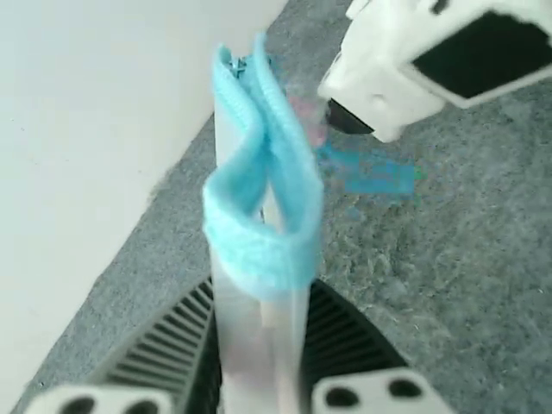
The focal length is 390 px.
does pixel (513,354) sit closer to the lens than the pale wall at (86,129) does
(A) Yes (B) No
Answer: (A) Yes
does pixel (86,363) sit closer to the lens than pixel (429,250) does
(A) No (B) Yes
Answer: (A) No
does pixel (439,232) sit closer to the lens than pixel (111,15) does
(A) Yes (B) No
Answer: (A) Yes
Tell me how far it is between pixel (35,66) and the pale wall at (86,129).
(A) 0.090 metres (B) 0.193 metres
Answer: (A) 0.090 metres
Distance of pixel (314,60) from the lens?
(A) 0.698 metres (B) 0.288 metres (C) 1.085 metres (D) 0.448 metres
Answer: (D) 0.448 metres
How far into the scene is pixel (35,66), counting from the camera?
(A) 0.901 metres (B) 0.422 metres
Answer: (B) 0.422 metres
